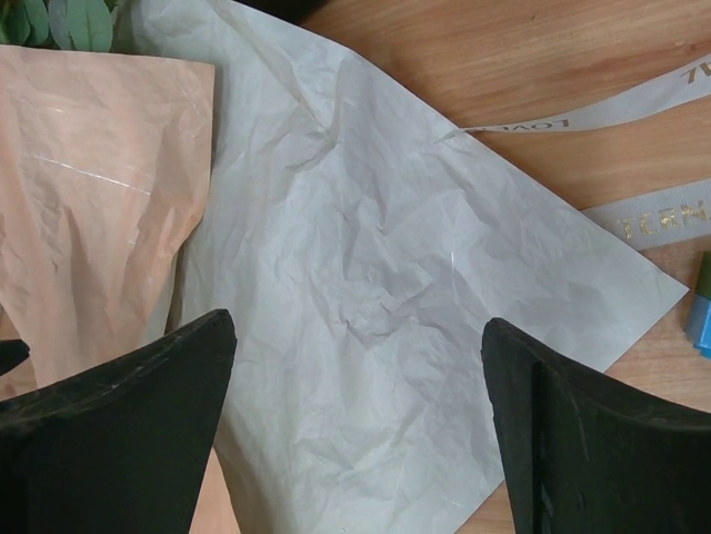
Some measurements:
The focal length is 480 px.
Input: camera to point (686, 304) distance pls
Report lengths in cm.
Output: 21.0 centimetres
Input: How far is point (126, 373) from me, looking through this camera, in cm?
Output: 9.6 centimetres
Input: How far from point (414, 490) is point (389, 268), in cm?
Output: 12.8 centimetres
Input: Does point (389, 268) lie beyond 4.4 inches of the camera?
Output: yes
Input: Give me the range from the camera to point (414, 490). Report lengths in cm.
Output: 27.2 centimetres
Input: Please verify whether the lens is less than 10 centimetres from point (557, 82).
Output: no
